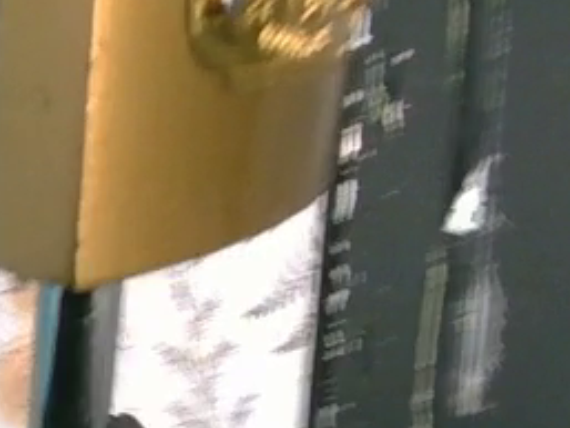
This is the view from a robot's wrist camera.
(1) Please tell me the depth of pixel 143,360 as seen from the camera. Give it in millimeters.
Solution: 393
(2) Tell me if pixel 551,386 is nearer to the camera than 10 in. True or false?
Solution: False.
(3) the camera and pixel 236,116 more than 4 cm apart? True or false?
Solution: True.
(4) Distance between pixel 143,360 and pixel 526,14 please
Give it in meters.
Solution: 0.216
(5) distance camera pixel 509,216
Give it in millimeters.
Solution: 442
